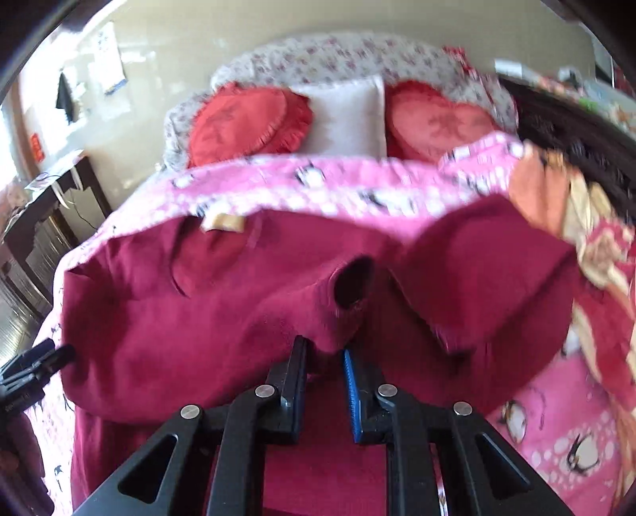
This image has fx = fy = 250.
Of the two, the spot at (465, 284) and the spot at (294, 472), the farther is the spot at (465, 284).
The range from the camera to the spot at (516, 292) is 0.130 metres.
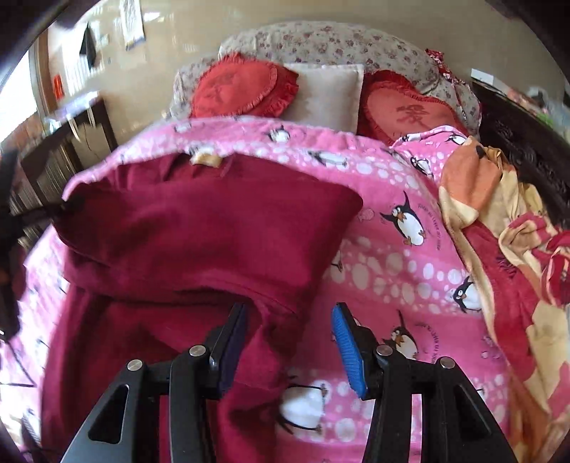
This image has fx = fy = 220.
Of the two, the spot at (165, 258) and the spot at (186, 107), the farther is the spot at (186, 107).
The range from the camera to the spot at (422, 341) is 0.175 metres.
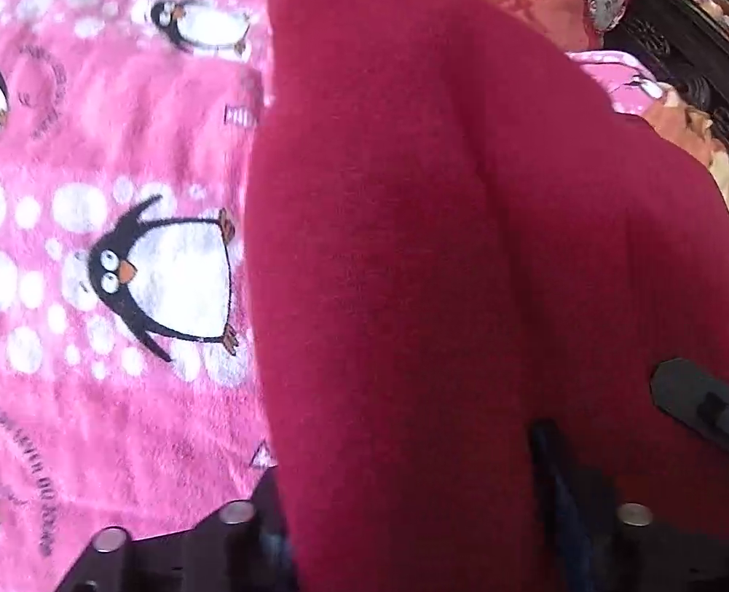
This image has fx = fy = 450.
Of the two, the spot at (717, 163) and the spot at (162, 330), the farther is the spot at (717, 163).
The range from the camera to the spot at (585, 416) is 0.110 metres.
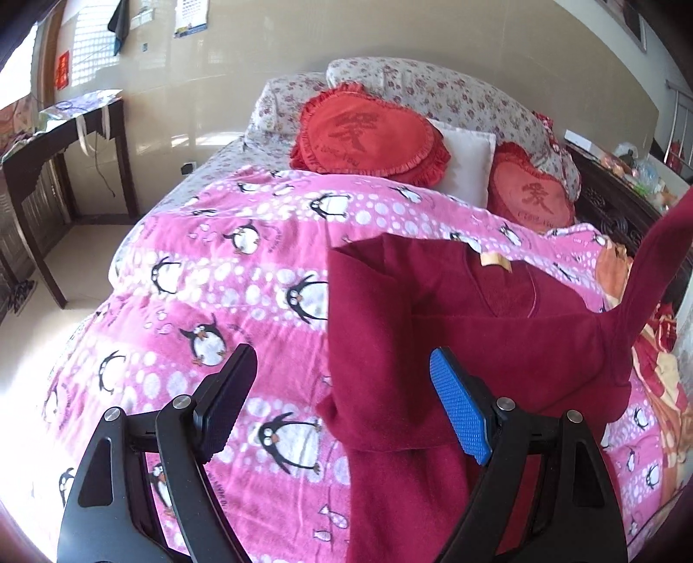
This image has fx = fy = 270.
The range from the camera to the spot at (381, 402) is 0.184 metres.
